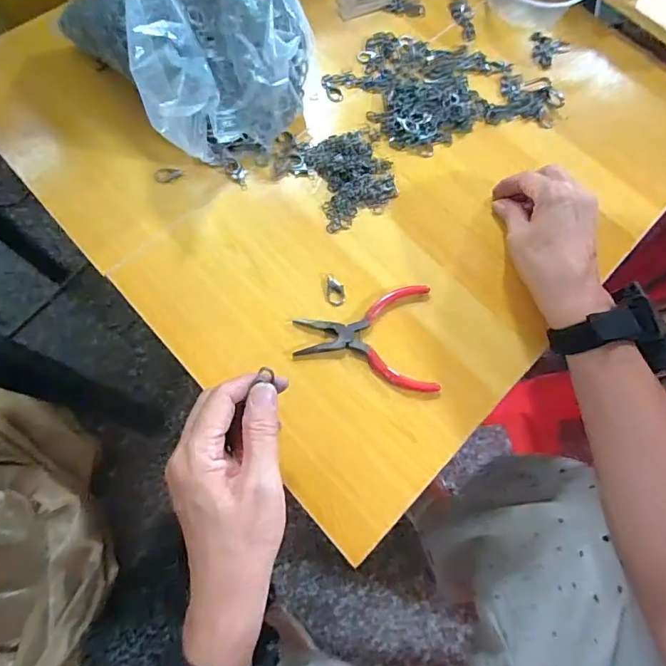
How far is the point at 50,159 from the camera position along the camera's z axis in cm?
41.1

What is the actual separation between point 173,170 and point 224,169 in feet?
0.149

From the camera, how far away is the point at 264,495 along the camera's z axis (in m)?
0.276

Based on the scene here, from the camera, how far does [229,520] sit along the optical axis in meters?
0.264

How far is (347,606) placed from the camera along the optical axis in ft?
2.594

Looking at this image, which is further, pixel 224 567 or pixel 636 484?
pixel 636 484

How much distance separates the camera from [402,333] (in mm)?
391

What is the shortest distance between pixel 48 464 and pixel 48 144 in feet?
1.685

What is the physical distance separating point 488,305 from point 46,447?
72.3 cm

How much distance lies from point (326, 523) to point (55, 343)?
0.751 metres

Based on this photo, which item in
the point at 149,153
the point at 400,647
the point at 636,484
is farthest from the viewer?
the point at 400,647

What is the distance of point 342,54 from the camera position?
1.566 ft

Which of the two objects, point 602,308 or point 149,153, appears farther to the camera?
point 149,153

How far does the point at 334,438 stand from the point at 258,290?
0.133 metres

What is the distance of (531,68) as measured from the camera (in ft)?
1.593

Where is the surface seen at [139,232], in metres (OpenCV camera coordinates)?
(-0.166, -0.088, 0.404)

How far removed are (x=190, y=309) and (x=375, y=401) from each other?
165mm

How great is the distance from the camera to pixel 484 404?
38.1 cm

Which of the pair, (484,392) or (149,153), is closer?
(484,392)

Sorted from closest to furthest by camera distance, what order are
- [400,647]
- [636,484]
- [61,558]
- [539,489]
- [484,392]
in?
[636,484]
[484,392]
[539,489]
[61,558]
[400,647]

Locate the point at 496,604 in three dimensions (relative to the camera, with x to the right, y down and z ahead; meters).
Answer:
(0.166, 0.272, 0.516)

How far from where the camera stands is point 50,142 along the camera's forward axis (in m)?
0.418

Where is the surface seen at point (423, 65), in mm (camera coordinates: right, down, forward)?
(96, -284, 474)
